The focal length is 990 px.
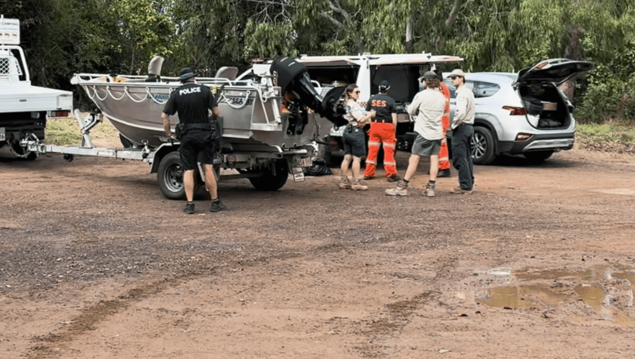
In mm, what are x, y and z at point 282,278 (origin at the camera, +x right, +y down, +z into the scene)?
(-280, 774, 7838)

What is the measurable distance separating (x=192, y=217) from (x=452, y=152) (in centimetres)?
424

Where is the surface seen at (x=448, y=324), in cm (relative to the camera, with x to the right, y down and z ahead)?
(83, 92, 651)

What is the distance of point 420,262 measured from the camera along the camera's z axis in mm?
8584

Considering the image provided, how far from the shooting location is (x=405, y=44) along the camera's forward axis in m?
28.6

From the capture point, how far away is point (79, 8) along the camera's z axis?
34745 mm

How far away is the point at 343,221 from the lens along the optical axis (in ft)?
35.2

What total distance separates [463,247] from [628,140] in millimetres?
13395

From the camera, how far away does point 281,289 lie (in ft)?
24.4

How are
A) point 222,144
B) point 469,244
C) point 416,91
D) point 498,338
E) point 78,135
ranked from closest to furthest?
point 498,338, point 469,244, point 222,144, point 416,91, point 78,135

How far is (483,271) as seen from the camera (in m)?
8.27

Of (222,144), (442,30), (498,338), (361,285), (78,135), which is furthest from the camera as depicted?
(442,30)

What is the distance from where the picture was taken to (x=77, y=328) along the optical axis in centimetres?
617

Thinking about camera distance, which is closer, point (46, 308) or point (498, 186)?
point (46, 308)

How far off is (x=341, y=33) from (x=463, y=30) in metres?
4.00

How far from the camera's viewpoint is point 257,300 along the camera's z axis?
705cm

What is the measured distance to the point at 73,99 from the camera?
1580 centimetres

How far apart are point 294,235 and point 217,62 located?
2413cm

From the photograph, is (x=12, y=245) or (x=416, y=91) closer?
(x=12, y=245)

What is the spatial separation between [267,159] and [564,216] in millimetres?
3484

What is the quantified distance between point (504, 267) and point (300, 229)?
2441mm

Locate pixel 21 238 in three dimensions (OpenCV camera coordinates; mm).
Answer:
(-2831, 568, 9311)
